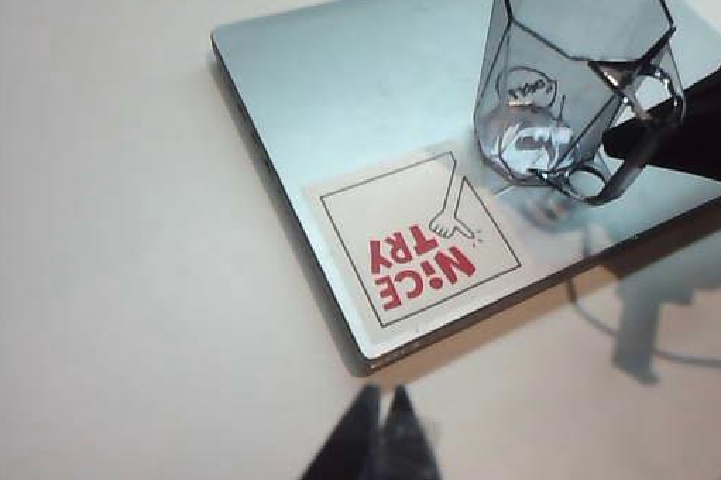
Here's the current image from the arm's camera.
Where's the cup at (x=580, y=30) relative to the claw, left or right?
right
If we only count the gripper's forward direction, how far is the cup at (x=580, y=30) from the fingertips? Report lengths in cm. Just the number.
23.8
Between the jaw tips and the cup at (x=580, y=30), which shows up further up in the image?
the cup at (x=580, y=30)
